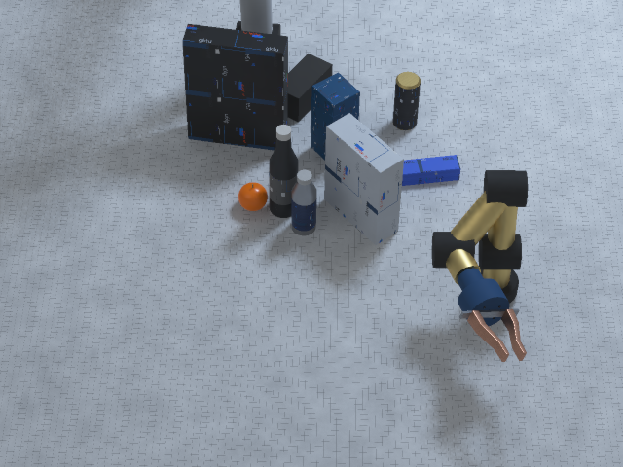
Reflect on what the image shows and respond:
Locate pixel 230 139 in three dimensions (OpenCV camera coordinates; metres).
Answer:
(-0.175, -0.203, 3.595)

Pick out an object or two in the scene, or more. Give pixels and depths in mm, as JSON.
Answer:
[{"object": "box", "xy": [304, 83], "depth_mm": 3632}, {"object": "can", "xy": [406, 100], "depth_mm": 3569}]

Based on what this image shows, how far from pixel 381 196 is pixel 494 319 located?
0.37 meters

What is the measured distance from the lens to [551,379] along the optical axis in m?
3.21

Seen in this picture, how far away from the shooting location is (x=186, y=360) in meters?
3.23

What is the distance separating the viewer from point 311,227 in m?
3.42

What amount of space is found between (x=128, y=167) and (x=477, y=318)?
0.91 m

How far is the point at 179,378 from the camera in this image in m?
3.20

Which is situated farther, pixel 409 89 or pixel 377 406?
pixel 409 89

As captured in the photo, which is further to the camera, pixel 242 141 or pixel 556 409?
pixel 242 141

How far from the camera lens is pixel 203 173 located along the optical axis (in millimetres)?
3550

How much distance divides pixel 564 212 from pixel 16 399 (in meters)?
1.19

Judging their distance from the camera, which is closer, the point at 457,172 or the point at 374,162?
the point at 374,162

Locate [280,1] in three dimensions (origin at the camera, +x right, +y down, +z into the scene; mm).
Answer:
(-72, -546, 3917)

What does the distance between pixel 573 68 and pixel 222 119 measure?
0.83 metres

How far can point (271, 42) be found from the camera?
3.40 m

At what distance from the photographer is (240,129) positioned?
11.701 ft

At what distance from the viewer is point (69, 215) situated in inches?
136.49
